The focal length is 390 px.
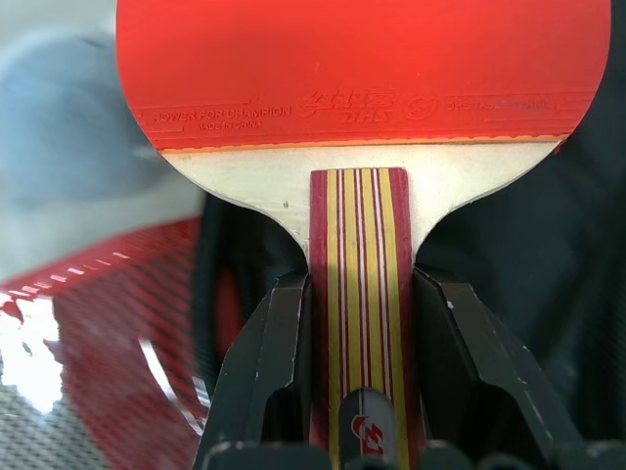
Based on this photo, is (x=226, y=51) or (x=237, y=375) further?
(x=226, y=51)

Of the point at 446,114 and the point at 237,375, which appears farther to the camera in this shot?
the point at 446,114

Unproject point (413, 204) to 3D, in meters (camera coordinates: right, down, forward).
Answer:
(0.027, -0.008, 0.098)

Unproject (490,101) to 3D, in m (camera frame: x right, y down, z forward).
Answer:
(0.049, -0.036, 0.102)

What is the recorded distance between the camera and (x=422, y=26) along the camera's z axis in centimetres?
10.1

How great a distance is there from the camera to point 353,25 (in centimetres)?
10.2

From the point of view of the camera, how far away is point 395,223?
93 millimetres

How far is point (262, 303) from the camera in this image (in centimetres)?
7.6

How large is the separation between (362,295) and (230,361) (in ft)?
0.112

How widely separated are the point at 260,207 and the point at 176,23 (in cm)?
5.6

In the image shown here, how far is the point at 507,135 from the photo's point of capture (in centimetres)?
10.3

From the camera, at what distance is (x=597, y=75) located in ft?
0.335

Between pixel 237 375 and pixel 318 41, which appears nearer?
pixel 237 375

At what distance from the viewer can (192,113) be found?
10.6 centimetres

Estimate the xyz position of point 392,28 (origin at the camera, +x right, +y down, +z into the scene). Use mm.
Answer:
(22, -55, 102)

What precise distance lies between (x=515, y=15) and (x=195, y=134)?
3.57 inches

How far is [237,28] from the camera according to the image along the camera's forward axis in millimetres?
104

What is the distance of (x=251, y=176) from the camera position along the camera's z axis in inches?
4.09

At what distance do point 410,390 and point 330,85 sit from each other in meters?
0.078
